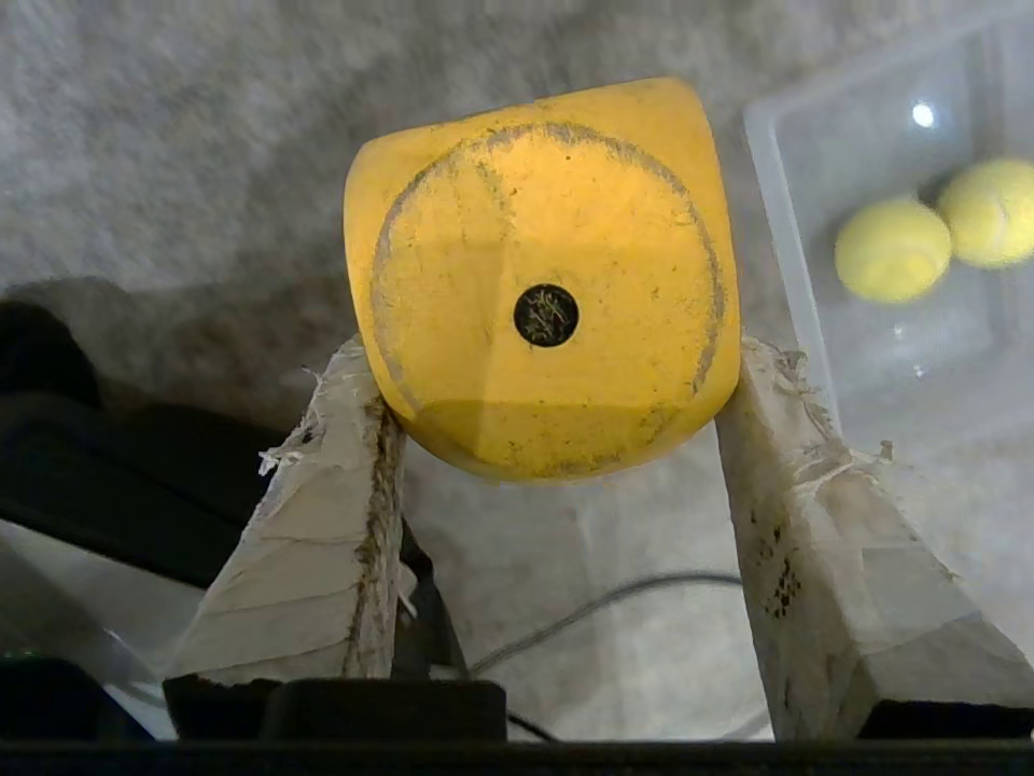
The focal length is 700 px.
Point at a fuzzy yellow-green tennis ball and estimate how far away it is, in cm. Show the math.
Position in the image: (1000, 201)
Opposite edges: (983, 161), (1020, 260)
Apparent size = √((1020 - 983)² + (260 - 161)²) = 106 px
Physical size ≈ 6.7 cm
Distance from the camera = focal length × physical size / apparent size = 700 × 6.7 / 106 = 44.2 cm
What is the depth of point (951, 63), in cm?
43.3
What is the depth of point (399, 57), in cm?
42.1
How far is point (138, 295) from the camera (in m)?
0.485
